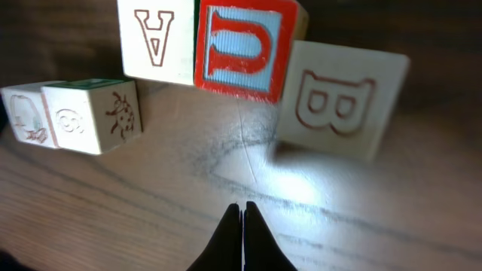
[request] How far are the fingers' ends from the block at column 345, row 80?
[reply] The gap from the gripper tips to the block at column 345, row 80 is around 6.4 cm.
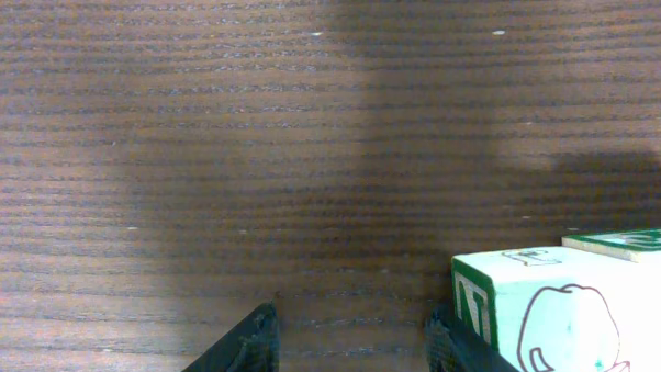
[request] How far are the fingers' ends from the block at column 648, row 246?
[reply] The gap from the gripper tips to the block at column 648, row 246 is around 7.3 cm.
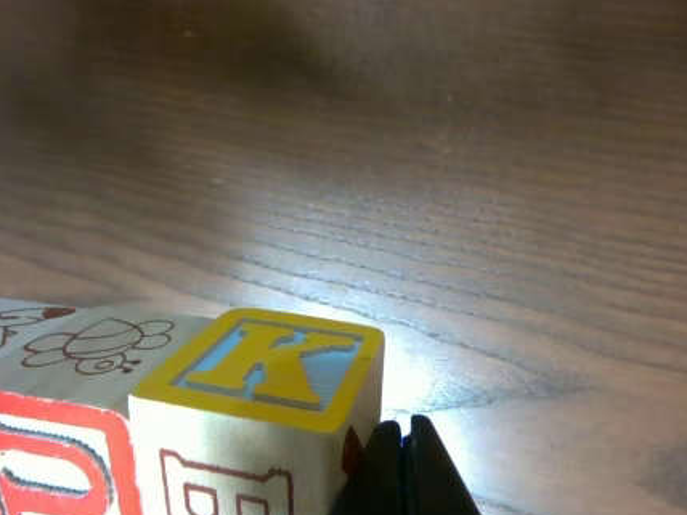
[request] How far are the fingers' ends from the block at column 256, row 409?
[reply] The gap from the gripper tips to the block at column 256, row 409 is around 3.1 cm.
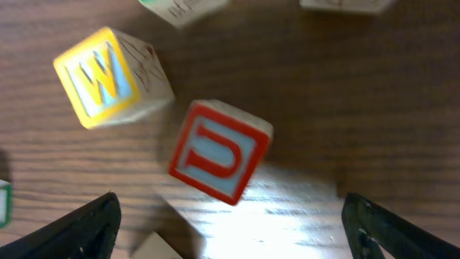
[request] How far are the fingers' ends from the block at column 111, row 73?
[reply] The gap from the gripper tips to the block at column 111, row 73 is around 7.2 cm.
